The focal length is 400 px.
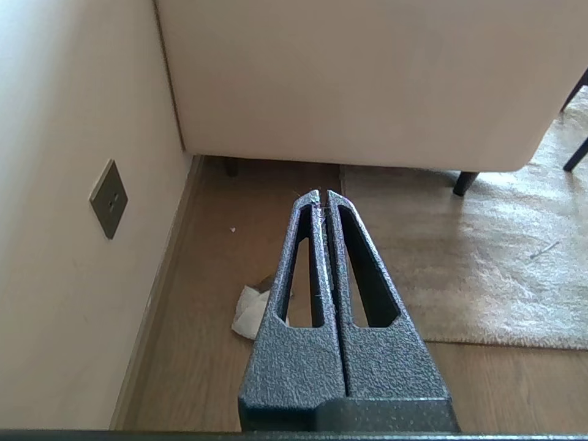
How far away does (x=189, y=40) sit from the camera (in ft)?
2.50

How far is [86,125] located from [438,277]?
31.15 inches

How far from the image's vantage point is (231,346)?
0.81 meters

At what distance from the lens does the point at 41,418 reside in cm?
43.3

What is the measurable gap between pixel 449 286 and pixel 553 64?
1.645 ft

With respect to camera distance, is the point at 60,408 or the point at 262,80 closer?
the point at 60,408

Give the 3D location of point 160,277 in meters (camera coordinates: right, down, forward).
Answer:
(-0.278, 0.120, 0.828)

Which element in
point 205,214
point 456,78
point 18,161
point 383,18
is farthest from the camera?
point 205,214

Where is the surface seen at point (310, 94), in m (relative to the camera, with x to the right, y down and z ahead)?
(0.034, -0.263, 0.844)

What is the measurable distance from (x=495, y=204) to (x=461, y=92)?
420 mm

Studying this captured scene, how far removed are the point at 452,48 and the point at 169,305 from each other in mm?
774

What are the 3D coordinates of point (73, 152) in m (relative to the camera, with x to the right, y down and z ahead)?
(-0.258, -0.079, 0.463)

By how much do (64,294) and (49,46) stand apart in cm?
27.1

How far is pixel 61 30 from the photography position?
428mm

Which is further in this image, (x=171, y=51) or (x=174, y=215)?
(x=174, y=215)

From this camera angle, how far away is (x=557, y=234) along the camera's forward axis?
1.06 meters

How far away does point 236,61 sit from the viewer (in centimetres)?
79.5

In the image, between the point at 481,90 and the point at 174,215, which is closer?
the point at 481,90

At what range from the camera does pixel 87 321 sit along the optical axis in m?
0.52

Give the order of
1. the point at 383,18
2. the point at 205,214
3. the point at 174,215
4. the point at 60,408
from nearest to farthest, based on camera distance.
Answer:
the point at 60,408 → the point at 383,18 → the point at 174,215 → the point at 205,214

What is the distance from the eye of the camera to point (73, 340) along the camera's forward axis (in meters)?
0.49

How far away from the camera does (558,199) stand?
1.16 metres
